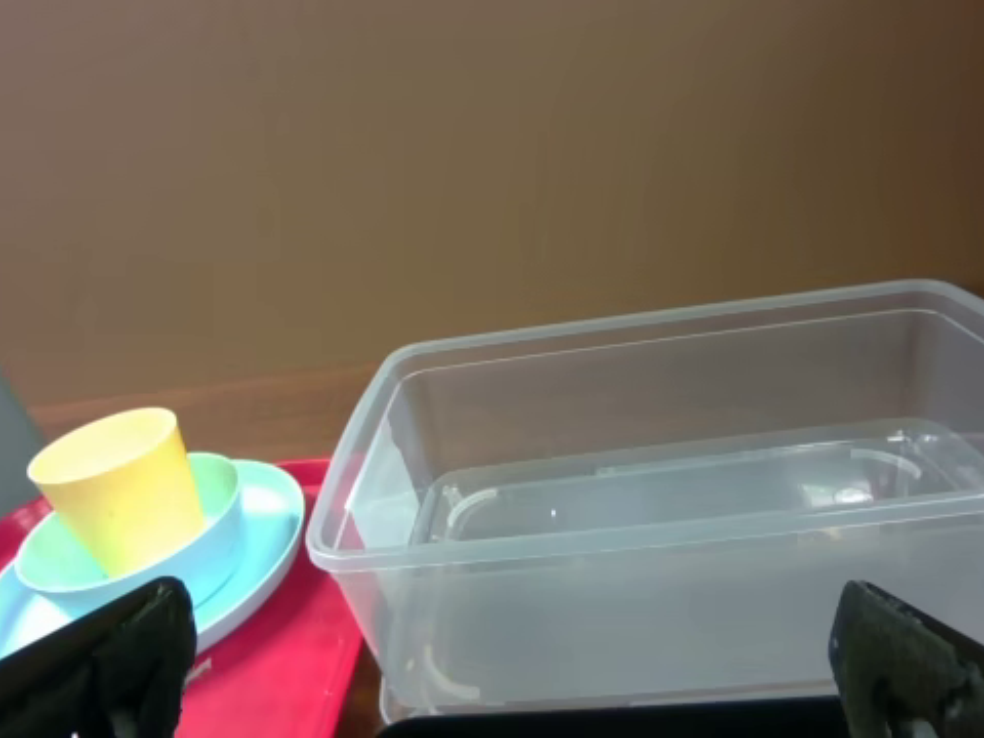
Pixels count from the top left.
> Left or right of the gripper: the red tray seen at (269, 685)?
left
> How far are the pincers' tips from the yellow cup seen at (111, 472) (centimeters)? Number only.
31.4
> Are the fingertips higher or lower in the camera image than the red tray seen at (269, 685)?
Higher.
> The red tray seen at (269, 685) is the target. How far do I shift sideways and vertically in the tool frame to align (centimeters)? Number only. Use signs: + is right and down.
[-11.5, 19.4]
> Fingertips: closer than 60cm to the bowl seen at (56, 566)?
Yep.
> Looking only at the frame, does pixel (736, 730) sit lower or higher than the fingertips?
Lower.
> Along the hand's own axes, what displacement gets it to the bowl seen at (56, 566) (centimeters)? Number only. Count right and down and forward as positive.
[-24.6, 17.3, 20.3]
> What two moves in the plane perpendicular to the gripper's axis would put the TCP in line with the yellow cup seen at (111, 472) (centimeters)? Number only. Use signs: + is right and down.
[-20.4, 11.6]
